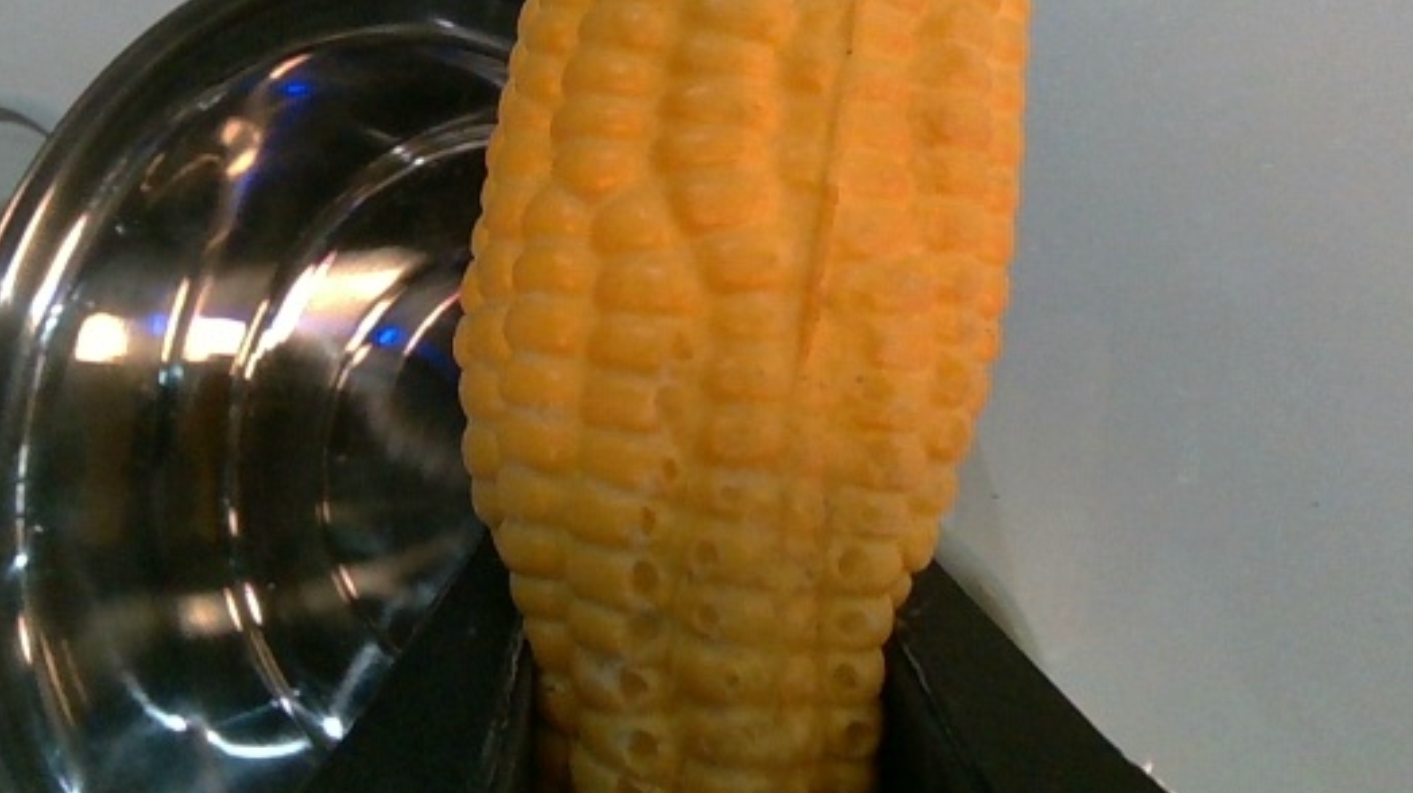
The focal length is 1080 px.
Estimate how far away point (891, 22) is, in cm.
7.5
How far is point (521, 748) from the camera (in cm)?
6.9
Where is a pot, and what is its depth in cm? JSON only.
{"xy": [31, 737], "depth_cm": 27.7}
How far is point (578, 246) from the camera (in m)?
0.075
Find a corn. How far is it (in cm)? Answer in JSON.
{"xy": [745, 279], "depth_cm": 7.0}
